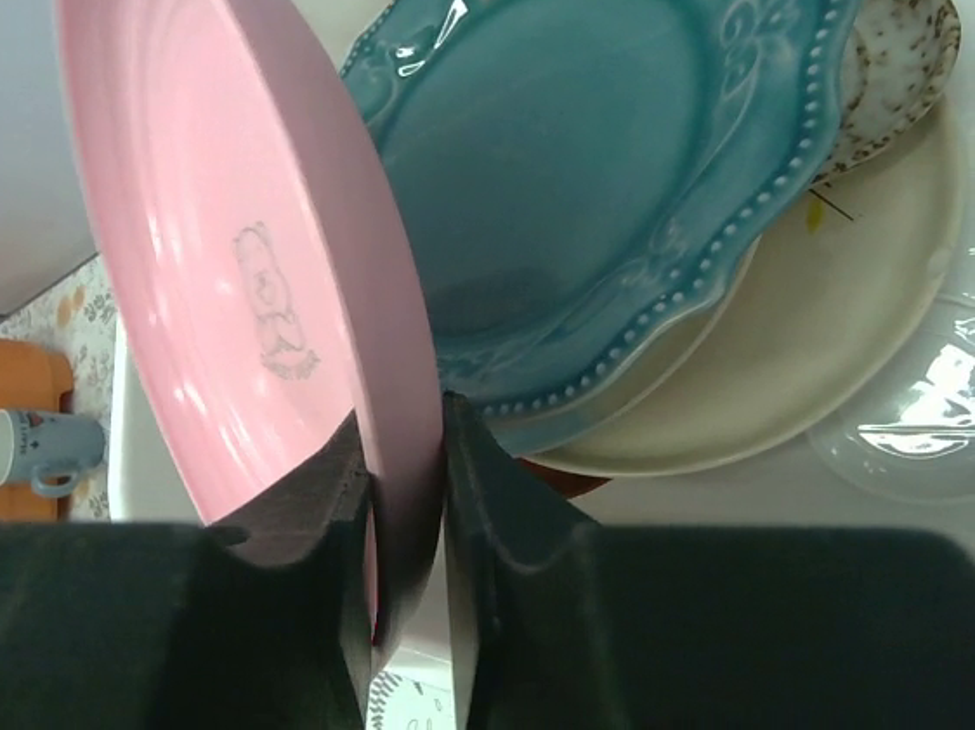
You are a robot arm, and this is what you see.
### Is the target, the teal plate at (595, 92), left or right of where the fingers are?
right

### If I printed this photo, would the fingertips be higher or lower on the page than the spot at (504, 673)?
higher

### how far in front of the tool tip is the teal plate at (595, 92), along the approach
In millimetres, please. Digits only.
103

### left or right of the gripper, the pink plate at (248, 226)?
left

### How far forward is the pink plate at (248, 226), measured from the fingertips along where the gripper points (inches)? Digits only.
2.5

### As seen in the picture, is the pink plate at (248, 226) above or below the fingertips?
above

